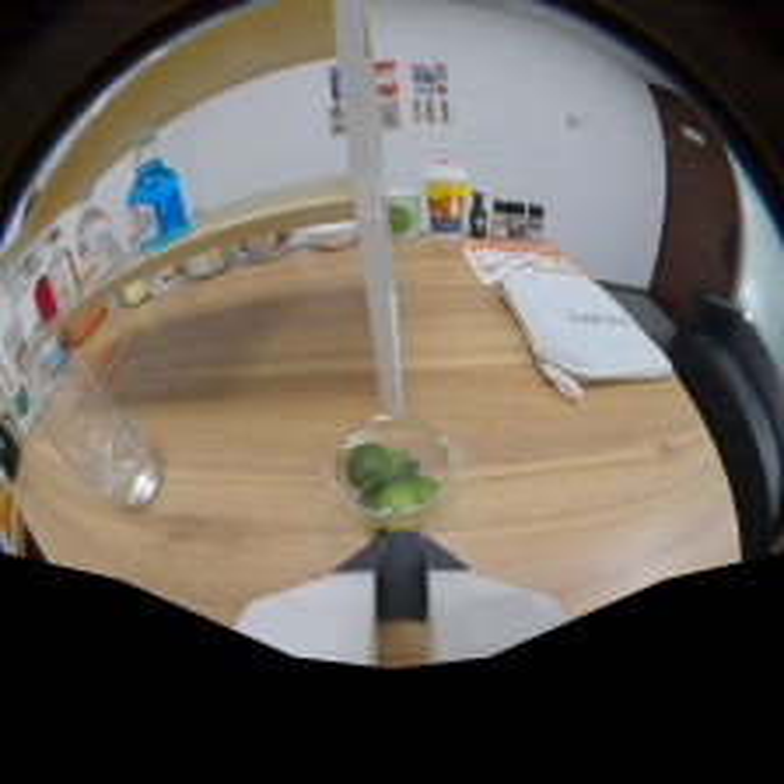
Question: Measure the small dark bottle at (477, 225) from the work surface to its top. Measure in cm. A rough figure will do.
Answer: I'd say 9 centimetres.

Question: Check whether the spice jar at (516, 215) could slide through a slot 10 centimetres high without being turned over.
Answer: yes

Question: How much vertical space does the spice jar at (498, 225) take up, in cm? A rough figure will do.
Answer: It's 7 centimetres tall.

